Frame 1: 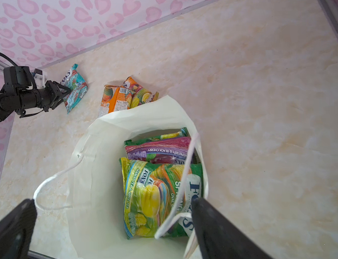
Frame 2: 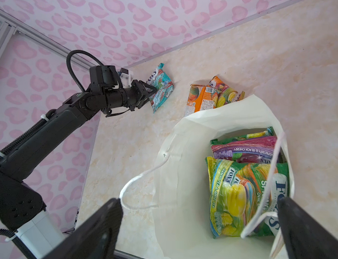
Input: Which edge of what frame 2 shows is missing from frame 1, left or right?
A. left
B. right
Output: A.
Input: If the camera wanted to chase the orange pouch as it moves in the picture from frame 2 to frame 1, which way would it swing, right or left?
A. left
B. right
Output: A.
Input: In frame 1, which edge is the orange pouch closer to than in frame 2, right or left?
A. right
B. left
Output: B.
